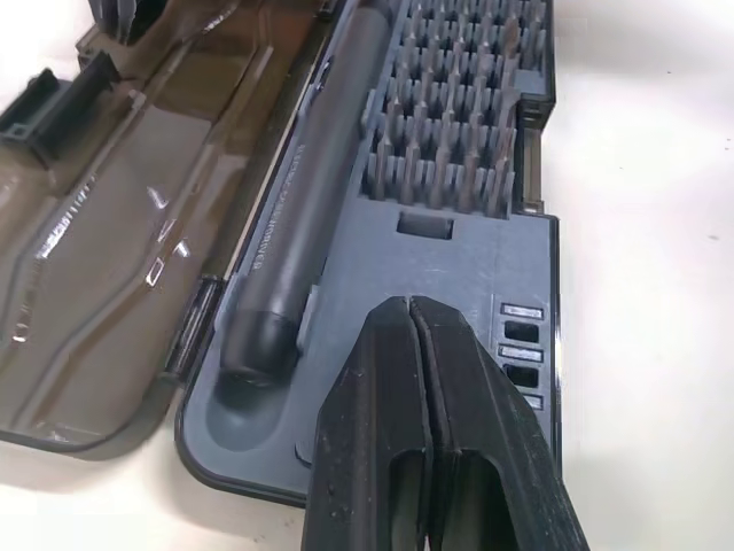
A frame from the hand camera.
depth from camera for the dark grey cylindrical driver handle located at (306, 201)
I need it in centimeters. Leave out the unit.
11.5
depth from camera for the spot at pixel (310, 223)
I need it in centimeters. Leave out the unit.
11.3
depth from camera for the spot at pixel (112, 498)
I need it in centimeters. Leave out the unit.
10.1
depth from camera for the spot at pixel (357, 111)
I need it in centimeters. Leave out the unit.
13.3
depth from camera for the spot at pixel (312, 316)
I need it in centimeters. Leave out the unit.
10.4
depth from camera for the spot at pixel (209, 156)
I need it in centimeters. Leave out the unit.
15.1
